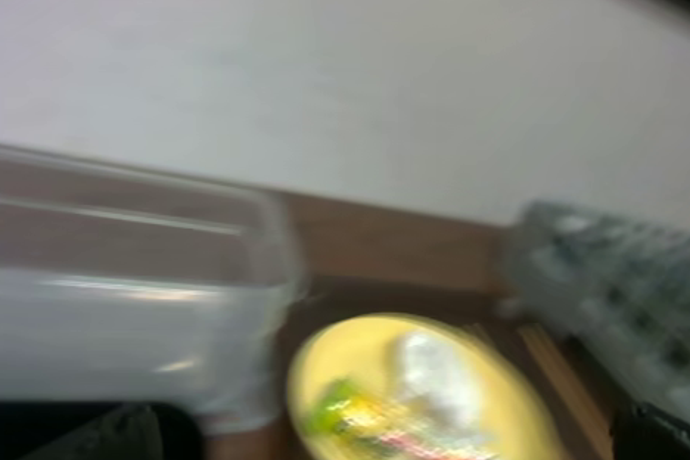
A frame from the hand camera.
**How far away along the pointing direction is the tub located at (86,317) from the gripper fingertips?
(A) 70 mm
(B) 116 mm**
(B)

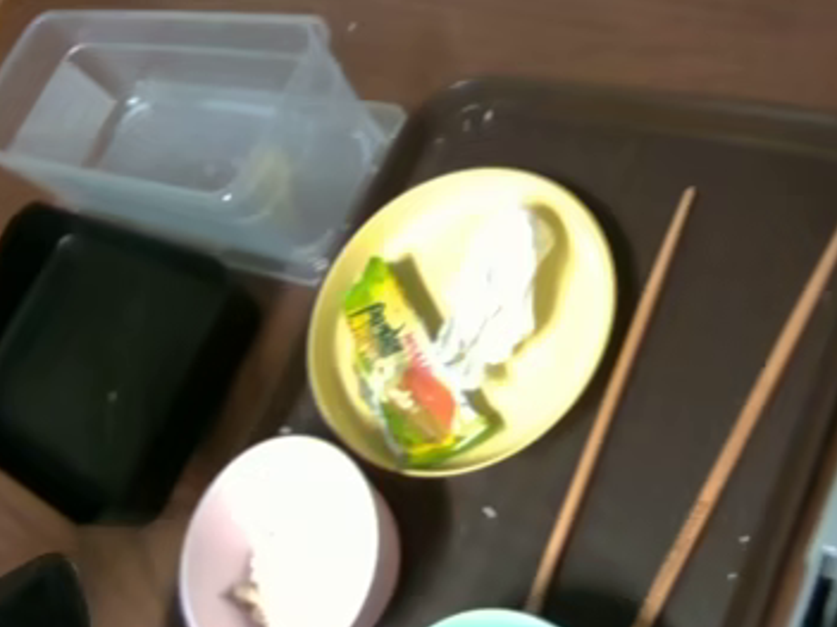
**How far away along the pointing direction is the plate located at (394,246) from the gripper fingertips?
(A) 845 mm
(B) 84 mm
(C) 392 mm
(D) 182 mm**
(C)

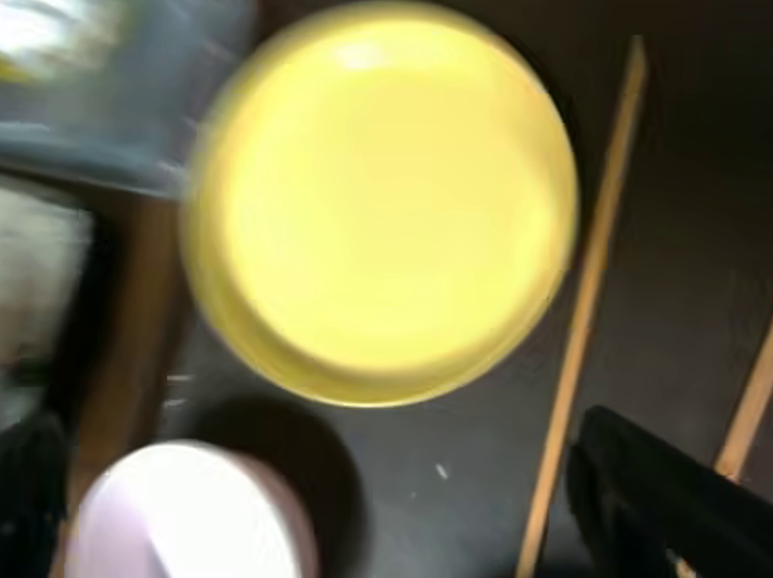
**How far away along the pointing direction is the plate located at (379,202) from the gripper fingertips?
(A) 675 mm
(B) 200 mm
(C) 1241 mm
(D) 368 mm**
(B)

